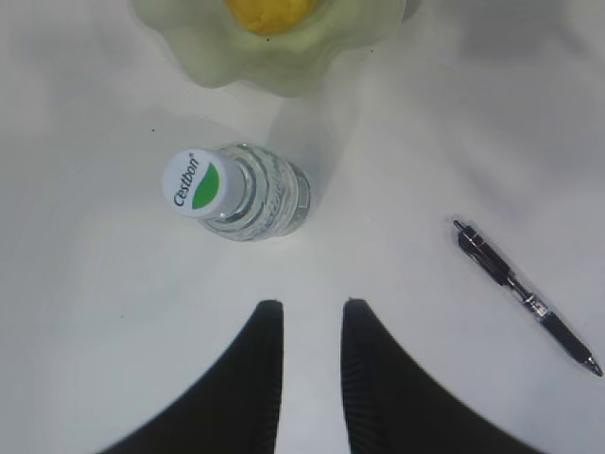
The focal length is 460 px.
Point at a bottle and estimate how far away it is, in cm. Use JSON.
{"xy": [244, 193], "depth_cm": 22.2}
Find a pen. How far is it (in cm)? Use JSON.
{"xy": [471, 243], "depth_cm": 34.5}
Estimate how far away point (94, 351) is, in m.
0.41
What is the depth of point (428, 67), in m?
0.36
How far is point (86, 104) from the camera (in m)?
0.41
